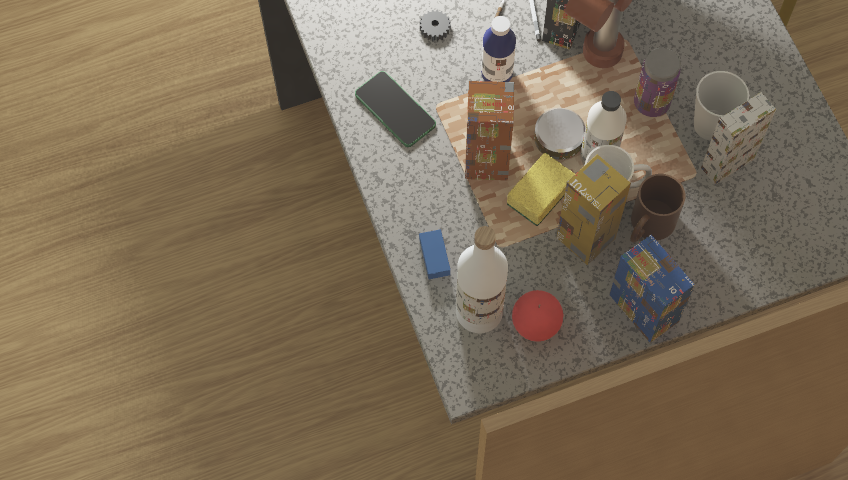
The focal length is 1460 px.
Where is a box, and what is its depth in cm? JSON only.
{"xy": [489, 130], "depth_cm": 228.9}
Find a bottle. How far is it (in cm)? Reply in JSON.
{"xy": [481, 283], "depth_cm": 216.4}
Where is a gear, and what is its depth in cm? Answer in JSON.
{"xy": [435, 30], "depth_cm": 255.3}
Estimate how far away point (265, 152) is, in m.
3.403
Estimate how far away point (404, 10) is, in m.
2.589
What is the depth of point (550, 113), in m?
2.461
